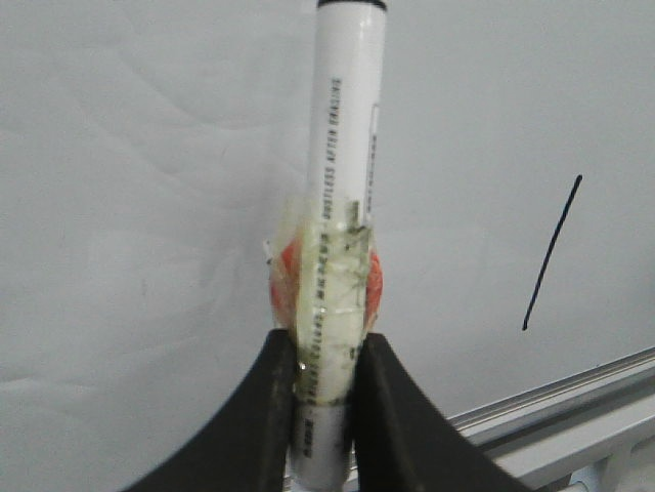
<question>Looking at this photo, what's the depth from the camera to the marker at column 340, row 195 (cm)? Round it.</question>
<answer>11 cm.</answer>
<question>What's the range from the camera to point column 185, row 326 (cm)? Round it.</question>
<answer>16 cm.</answer>
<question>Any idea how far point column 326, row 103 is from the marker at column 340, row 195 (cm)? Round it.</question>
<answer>2 cm.</answer>
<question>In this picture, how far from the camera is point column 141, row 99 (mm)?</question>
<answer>132 mm.</answer>
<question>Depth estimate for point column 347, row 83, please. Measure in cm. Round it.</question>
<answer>11 cm.</answer>
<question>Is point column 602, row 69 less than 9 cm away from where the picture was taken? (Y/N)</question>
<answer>N.</answer>
